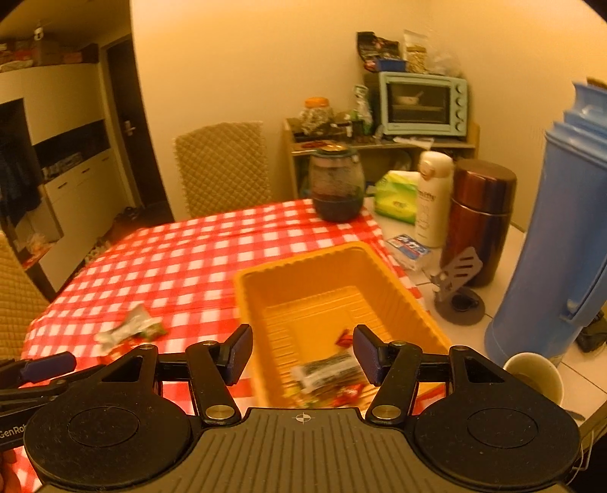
Input: For this image, determine the depth of point (158, 292). In mm, please. Reply in plain English.
Output: Point (158, 292) sits about 499mm away.
Input: Identify whichever of point (217, 336) and point (123, 67) lies farther from the camera. Reply in plain English.
Output: Probably point (123, 67).
Input: which one is more distant point (194, 52) or point (108, 193)
Reply in plain English.
Output: Point (108, 193), by depth.
Input: How far away does point (280, 83) sit from the point where this was shot (mm)? Reply in plain English.
Output: It's roughly 1220mm from the lens.
Input: distance from camera to point (351, 52) (mm)? Reply in plain English.
Output: The depth is 1144mm.
